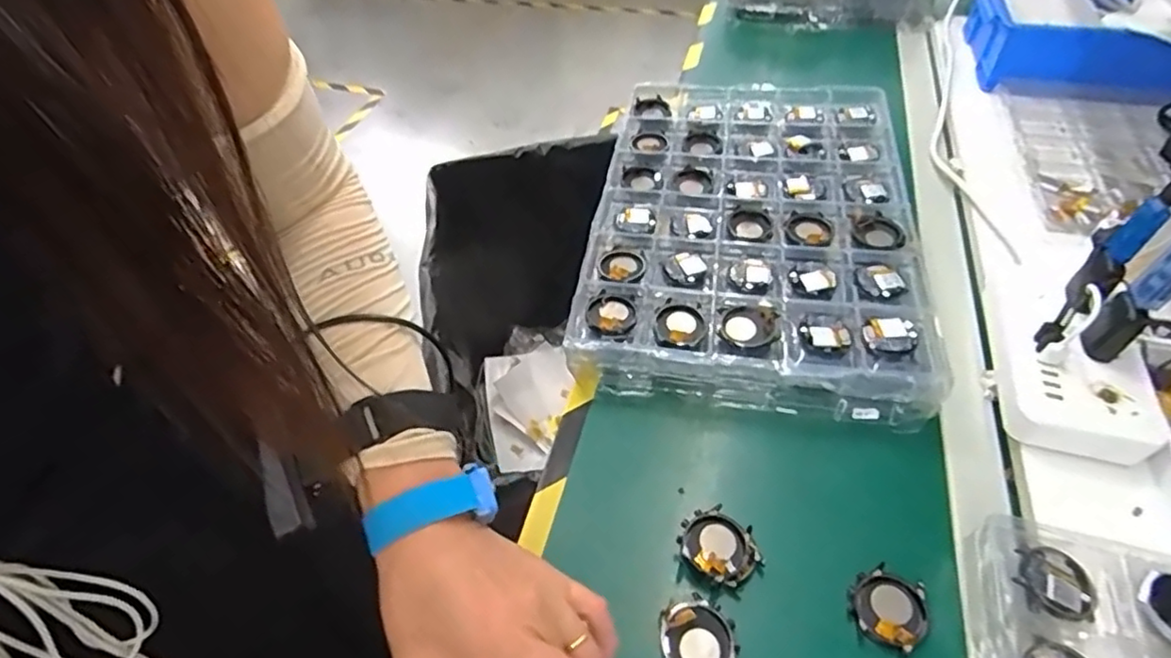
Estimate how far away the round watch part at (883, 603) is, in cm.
41.1
